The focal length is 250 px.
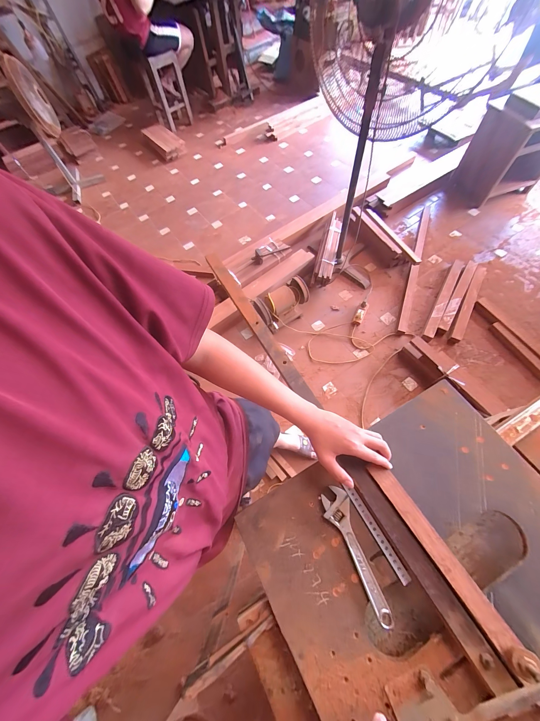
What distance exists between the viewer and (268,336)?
1.895 feet

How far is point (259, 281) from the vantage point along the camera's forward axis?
5.322 feet

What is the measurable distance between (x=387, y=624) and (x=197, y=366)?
476 mm

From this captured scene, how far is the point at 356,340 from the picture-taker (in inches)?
60.61

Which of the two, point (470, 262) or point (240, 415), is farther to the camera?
point (470, 262)

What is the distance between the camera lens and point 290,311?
5.157 feet

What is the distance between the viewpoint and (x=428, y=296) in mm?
1663

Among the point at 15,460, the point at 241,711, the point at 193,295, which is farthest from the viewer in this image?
the point at 241,711

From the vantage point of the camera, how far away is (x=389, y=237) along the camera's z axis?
175.1 cm

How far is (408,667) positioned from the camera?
0.355 meters

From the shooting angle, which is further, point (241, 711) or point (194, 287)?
point (241, 711)

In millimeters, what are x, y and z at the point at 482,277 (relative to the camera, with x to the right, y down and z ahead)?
(1462, -569, 1726)

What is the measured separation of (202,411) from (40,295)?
23.8 centimetres

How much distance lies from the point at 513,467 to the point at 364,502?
0.284 metres

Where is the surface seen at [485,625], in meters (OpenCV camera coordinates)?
(0.300, 0.367, 0.348)

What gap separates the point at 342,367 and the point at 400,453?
100.0cm

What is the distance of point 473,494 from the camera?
1.451 ft

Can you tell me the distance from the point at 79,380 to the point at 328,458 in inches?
14.61

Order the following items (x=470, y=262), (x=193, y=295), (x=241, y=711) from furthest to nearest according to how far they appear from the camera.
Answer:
(x=470, y=262)
(x=241, y=711)
(x=193, y=295)

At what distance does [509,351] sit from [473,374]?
302 millimetres

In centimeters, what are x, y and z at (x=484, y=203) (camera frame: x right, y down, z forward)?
(174.4, -127.4, 203.9)

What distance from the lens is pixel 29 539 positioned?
0.138 m

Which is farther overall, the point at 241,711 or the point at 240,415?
the point at 241,711
